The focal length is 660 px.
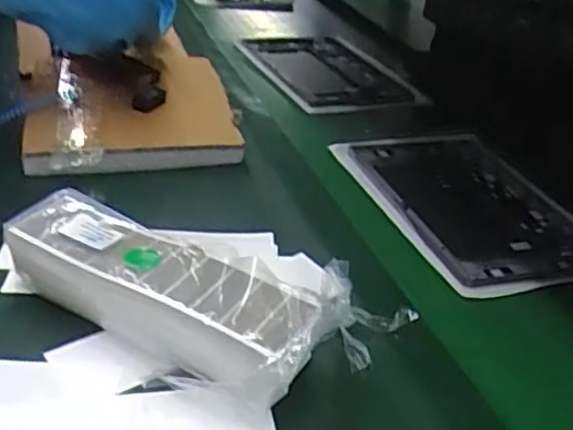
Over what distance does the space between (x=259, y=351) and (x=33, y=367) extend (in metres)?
0.155

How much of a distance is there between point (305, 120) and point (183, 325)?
1.620 feet

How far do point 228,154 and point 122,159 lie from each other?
10.8 centimetres

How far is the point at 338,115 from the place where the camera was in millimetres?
850

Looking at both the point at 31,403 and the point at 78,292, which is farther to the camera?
the point at 78,292

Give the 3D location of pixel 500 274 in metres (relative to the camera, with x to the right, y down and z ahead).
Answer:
(0.182, 0.050, 0.563)

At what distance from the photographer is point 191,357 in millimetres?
422

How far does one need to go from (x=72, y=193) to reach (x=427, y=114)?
21.44 inches

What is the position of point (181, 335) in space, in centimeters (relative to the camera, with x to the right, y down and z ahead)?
(-6.7, 7.6, 42.2)

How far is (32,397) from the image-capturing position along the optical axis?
41.2 centimetres

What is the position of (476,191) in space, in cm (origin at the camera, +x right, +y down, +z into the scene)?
(20.3, -2.5, 70.7)

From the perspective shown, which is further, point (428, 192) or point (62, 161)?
point (428, 192)

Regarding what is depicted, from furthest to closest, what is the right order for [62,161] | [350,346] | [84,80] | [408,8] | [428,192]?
[408,8] → [84,80] → [428,192] → [62,161] → [350,346]

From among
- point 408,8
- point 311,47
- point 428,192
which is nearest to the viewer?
point 428,192

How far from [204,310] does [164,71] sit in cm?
50.2

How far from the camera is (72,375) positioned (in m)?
0.429

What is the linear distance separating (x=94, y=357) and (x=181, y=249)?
91 millimetres

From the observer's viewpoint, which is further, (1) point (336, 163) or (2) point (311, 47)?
(2) point (311, 47)

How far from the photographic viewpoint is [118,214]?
1.651ft

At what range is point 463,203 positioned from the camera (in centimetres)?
70.5

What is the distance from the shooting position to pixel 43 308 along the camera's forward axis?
48.5 cm

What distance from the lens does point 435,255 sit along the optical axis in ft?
1.949

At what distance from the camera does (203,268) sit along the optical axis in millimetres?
449
